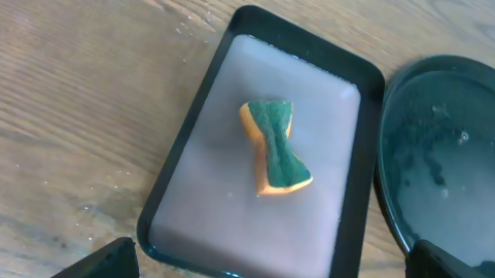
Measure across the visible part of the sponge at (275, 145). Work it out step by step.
True size ≈ 8.9 cm
Edges: (265, 101), (286, 192)
Size in pixels = √((286 − 265)² + (192 − 101)²) = 93 px
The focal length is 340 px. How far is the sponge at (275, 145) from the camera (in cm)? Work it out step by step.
Depth = focal length × true size / size in pixels = 340 × 8.9 / 93 = 32.5 cm
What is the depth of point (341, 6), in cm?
46.1
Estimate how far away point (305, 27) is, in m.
0.42
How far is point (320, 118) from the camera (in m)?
0.38
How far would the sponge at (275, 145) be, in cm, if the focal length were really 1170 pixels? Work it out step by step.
Depth = focal length × true size / size in pixels = 1170 × 8.9 / 93 = 112.0 cm
